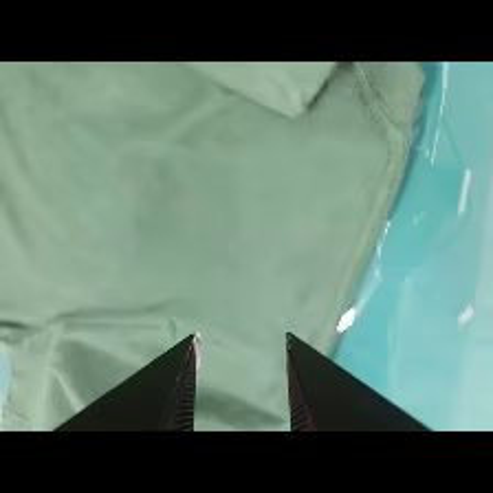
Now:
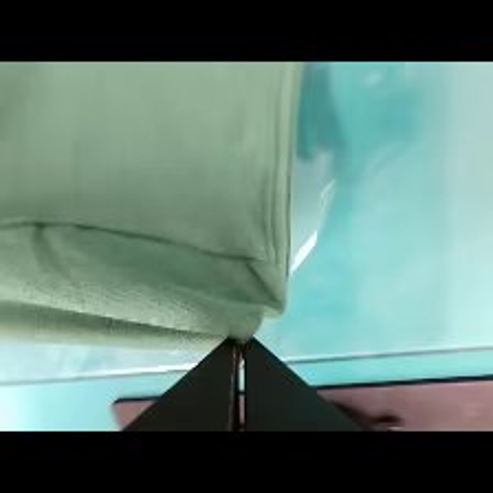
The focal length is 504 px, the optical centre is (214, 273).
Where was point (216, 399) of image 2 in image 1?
on the gripper
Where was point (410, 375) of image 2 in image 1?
out of view
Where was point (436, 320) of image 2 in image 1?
out of view
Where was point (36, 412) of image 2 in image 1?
out of view
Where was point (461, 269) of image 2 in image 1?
out of view
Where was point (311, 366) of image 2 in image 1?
out of view
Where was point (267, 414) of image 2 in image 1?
on the gripper
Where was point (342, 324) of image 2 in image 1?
out of view
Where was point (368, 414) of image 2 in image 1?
out of view
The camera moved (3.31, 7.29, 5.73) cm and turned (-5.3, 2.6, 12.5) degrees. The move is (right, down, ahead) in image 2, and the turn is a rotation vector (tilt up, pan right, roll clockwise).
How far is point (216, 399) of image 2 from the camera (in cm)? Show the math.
Same point in image 1: it moves with the camera, so can't triangulate
Depth by eye ~ 11.7 cm
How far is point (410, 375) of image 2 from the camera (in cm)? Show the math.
Same point in image 1: out of view, so can't triangulate
Depth by eye ~ 32.5 cm
